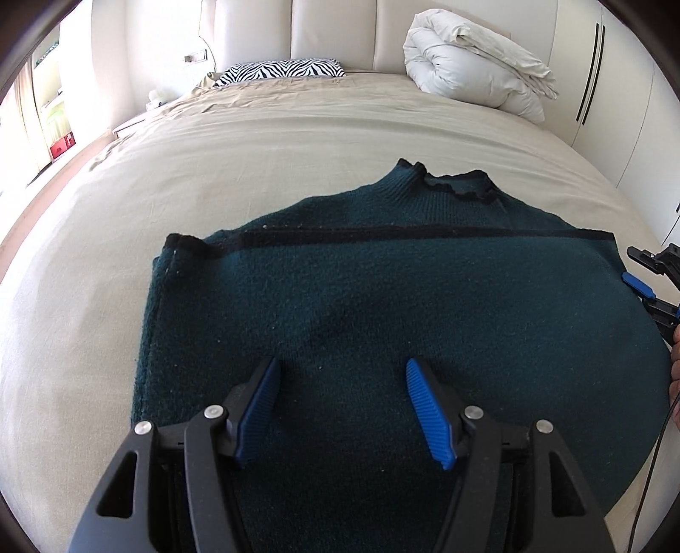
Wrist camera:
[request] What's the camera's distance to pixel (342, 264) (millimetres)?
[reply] 143
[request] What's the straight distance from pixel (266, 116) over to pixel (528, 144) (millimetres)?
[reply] 656
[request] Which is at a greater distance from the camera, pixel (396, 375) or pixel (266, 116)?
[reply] pixel (266, 116)
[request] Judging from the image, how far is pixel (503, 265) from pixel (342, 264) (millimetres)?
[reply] 111
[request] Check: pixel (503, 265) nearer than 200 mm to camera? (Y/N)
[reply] Y.
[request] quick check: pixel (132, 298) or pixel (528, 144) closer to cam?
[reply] pixel (132, 298)
